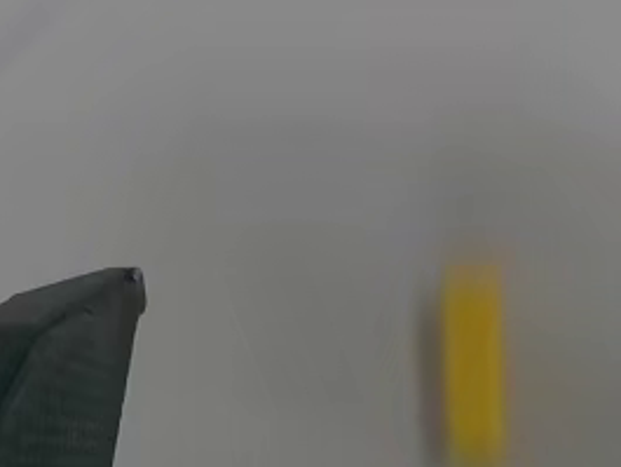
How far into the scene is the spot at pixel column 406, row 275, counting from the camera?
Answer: 16.5 centimeters
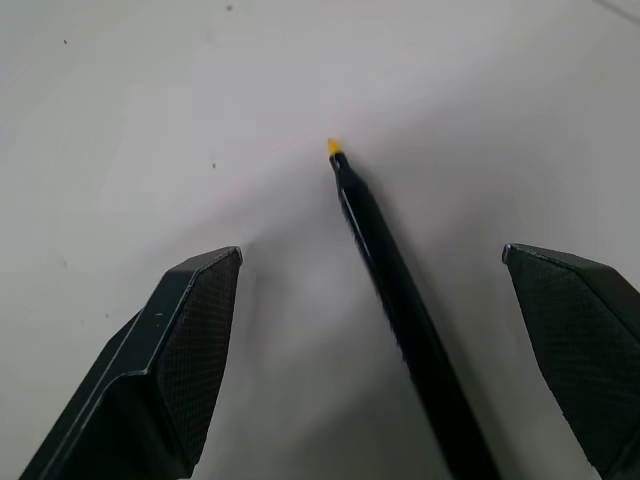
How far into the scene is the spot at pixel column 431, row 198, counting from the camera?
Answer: 12.3 centimeters
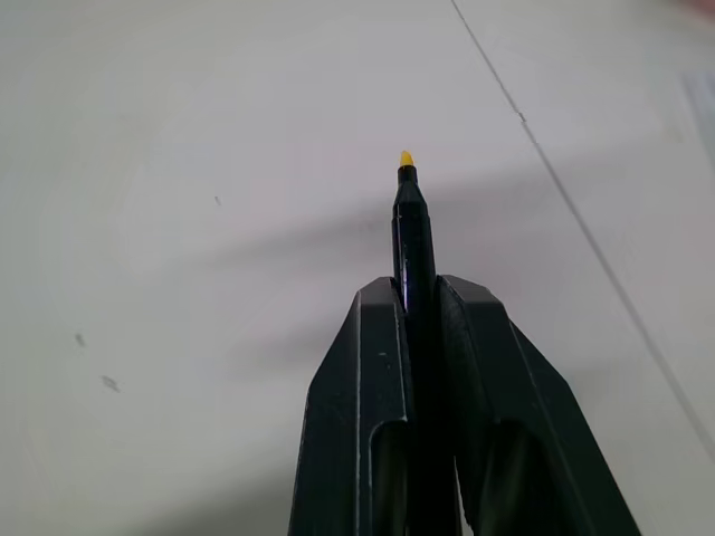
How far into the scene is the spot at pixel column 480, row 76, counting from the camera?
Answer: 26.5 centimeters
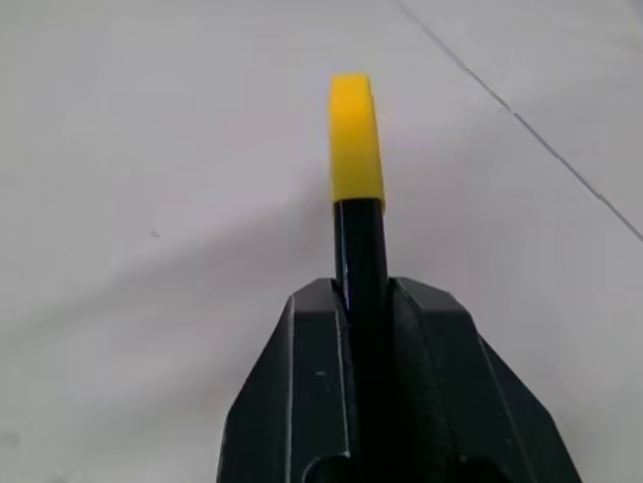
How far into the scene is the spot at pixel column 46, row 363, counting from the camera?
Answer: 15.8 centimeters
